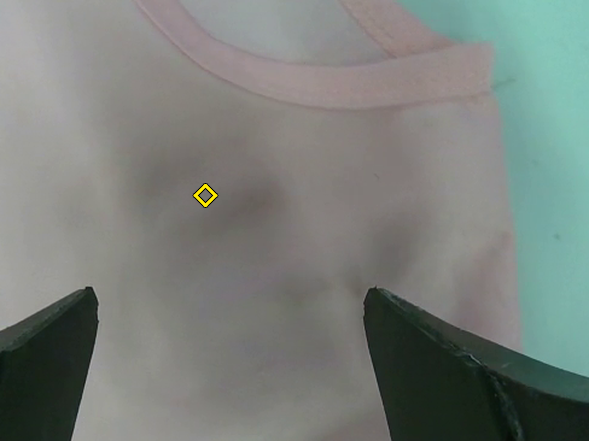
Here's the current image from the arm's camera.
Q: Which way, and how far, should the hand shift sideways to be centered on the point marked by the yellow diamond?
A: 0.8cm left
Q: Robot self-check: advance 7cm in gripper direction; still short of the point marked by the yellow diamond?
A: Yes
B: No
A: B
